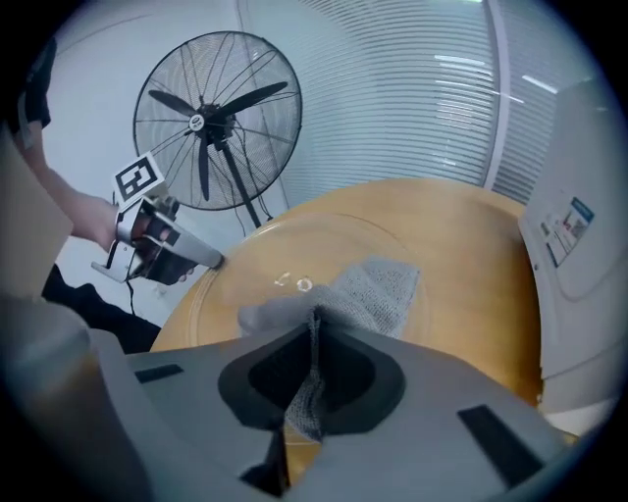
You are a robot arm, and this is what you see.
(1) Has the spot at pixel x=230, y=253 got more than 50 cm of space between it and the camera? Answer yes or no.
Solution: no
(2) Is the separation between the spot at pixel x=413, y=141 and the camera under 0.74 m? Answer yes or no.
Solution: yes
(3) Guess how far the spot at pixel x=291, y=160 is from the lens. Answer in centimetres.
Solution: 80 cm
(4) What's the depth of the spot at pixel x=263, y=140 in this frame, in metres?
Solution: 0.51 m
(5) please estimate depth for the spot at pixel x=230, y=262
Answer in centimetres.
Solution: 20 cm
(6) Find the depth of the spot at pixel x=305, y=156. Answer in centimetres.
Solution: 73 cm
